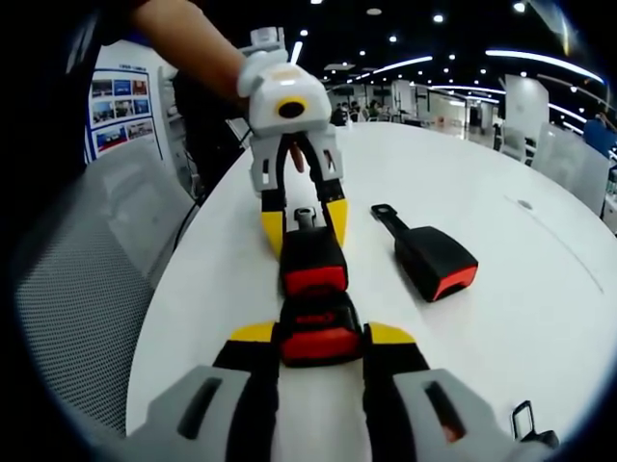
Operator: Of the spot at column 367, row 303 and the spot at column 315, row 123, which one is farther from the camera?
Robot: spot at column 315, row 123
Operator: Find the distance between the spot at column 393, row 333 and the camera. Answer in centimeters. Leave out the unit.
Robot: 9.1
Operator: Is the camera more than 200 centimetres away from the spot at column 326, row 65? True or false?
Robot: true
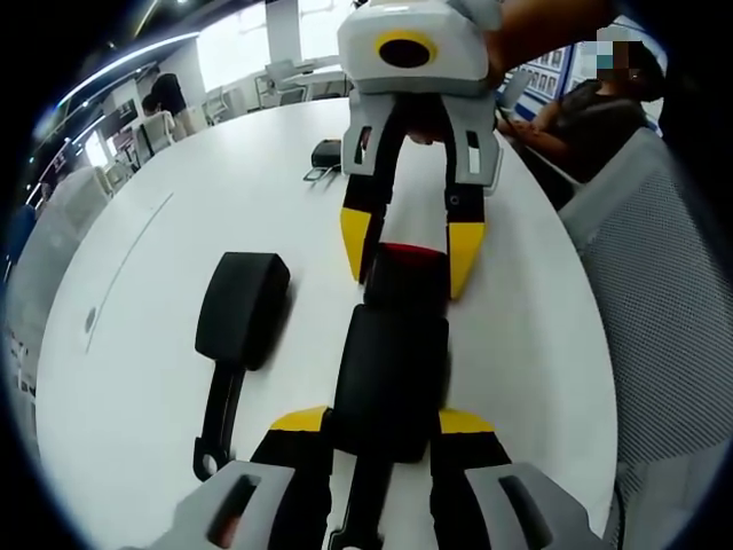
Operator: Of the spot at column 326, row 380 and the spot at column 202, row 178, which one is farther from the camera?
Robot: spot at column 202, row 178
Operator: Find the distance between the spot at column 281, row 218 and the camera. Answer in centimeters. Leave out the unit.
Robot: 20.2
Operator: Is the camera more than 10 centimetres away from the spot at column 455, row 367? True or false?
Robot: true
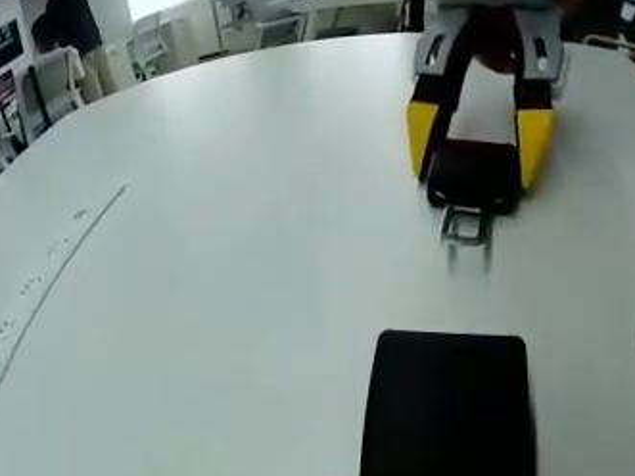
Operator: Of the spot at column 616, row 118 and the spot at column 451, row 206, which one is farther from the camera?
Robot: spot at column 616, row 118
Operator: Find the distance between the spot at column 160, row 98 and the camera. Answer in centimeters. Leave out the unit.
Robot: 57.0
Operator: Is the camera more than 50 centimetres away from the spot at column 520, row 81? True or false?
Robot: false
